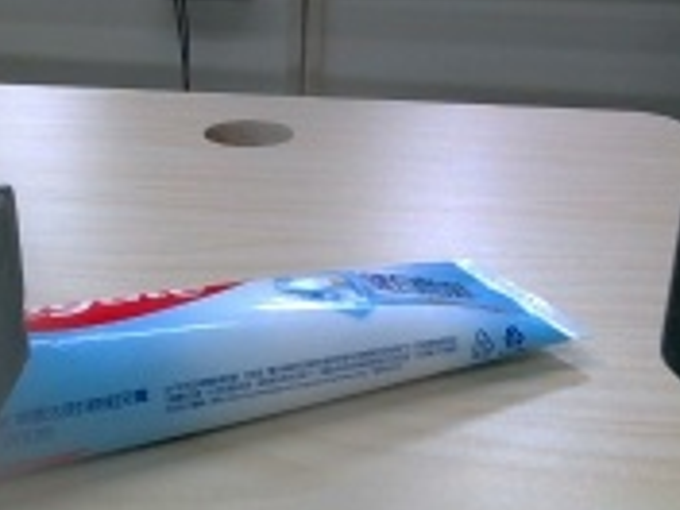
farther object (the surface at (608,388) | the surface at (121,117)): The surface at (121,117).
the surface at (36,44) camera depth: 144 centimeters.
the surface at (523,334) or the surface at (654,156) in front: The surface at (523,334).
proximity winner the surface at (160,237) vs the surface at (253,1): The surface at (160,237).
direct distance the surface at (523,334)–the surface at (121,117): 30 centimeters.
